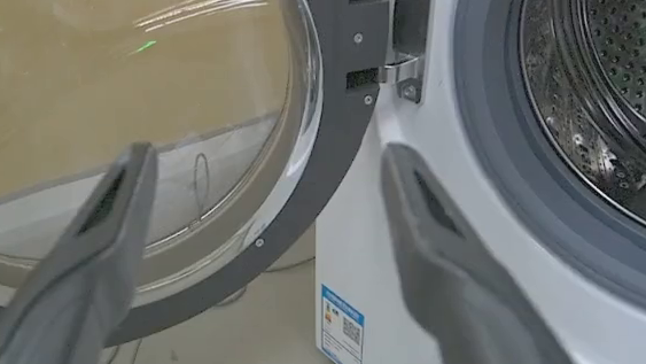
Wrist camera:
[request] what is distance between the point at (399, 164) and the point at (520, 328)
Measure in centimeters. Just the number.
[reply] 3.7
[request] Please compute the straight-line distance between the point at (254, 30) and the point at (265, 310). Measure in centimeters. Just the number.
[reply] 58.5
[request] Quick check: how far is the point at (616, 341) from the point at (520, 200), in centimeters? Just the number.
[reply] 12.2
[request] The point at (520, 328) is how far from the camera, in centimeters? Just the number.
[reply] 7.4
[request] What's the z-distance of the point at (265, 310) from the camera, in centimeters? Just the number.
[reply] 86.5
[request] The point at (254, 30) is how far from the camera, in centimeters? Just the number.
[reply] 36.1
